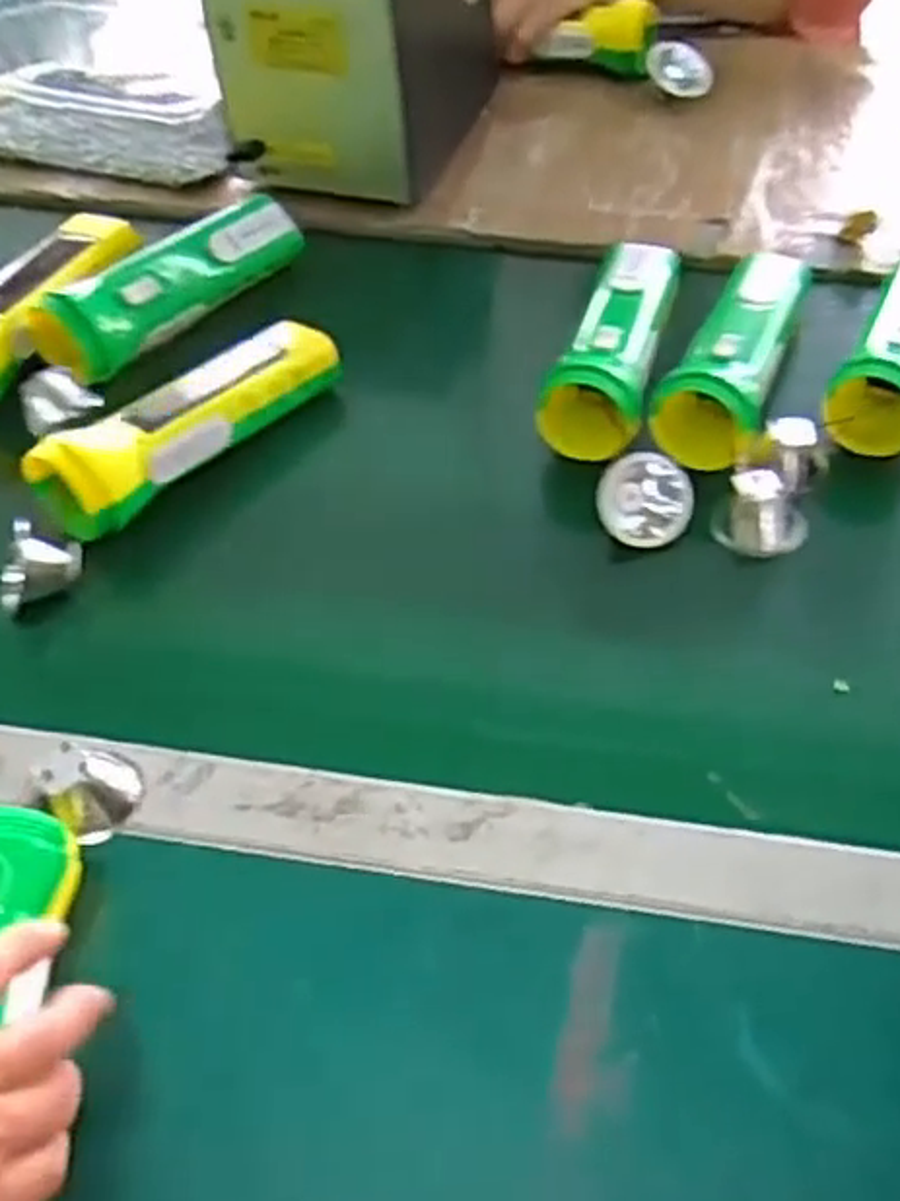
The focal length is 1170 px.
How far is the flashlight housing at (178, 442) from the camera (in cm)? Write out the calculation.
Endpoints: (34, 495), (338, 347)
Real size ≈ 16.9 cm
Size in the image = √((338 - 34)² + (495 - 347)²) = 338 px
Distance from the camera = focal length · real size / size in the image = 1170 · 16.9 / 338 = 58.5 cm
